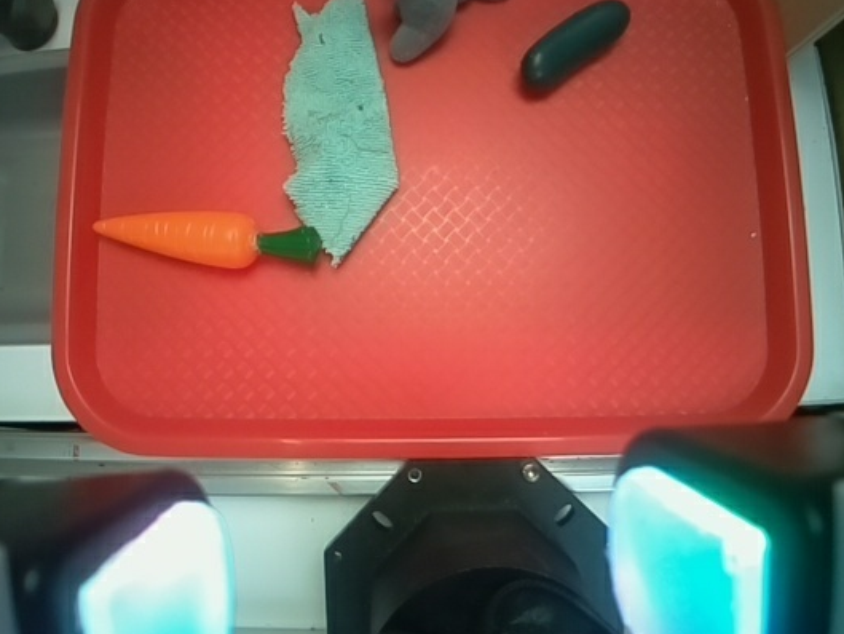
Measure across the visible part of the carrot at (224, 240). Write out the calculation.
Physical size ~ 12.3 cm
Edge pixels: (94, 224), (322, 253)
Size in the image = sqrt((322 - 94)**2 + (253 - 224)**2) = 230 px
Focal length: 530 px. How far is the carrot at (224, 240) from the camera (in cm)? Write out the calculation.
Distance = focal length * physical size / size in the image = 530 * 12.3 / 230 = 28.3 cm
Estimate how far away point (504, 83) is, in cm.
28.4
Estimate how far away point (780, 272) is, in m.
0.27
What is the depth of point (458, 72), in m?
0.28
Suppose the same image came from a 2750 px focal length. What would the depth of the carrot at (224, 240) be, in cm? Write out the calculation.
Distance = focal length * physical size / size in the image = 2750 * 12.3 / 230 = 147.1 cm
